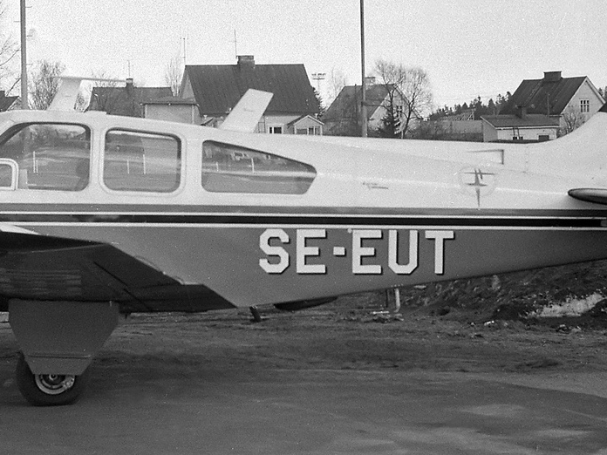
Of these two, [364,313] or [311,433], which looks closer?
[311,433]

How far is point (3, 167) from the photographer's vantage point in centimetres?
875

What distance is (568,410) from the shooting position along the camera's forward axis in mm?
8347

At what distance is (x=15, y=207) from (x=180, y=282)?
1618 mm

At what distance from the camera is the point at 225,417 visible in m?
8.11

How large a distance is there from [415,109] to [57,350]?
73.2 meters

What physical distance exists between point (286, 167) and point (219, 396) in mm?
2162

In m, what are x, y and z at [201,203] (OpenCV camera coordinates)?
(-0.92, -0.22, 8.94)

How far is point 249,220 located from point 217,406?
168 centimetres

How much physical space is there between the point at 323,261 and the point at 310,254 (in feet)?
0.44

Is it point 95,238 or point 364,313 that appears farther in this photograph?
point 364,313

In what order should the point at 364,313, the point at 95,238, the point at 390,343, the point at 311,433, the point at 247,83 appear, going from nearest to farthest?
the point at 311,433 → the point at 95,238 → the point at 390,343 → the point at 364,313 → the point at 247,83

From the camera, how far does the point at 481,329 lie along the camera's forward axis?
13.7 meters

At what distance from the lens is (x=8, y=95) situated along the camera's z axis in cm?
3949

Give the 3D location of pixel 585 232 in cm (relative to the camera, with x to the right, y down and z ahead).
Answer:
(264, 4, 967)

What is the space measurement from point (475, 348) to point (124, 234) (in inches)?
195

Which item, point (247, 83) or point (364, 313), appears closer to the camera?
point (364, 313)

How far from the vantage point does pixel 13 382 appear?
9483mm

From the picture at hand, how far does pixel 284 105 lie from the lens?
65.8m

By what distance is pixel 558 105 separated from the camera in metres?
76.1

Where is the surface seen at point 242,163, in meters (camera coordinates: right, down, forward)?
(-0.56, -0.58, 9.09)

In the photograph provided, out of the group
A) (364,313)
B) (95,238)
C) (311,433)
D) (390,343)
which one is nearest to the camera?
(311,433)

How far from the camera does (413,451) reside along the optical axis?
7.00 metres
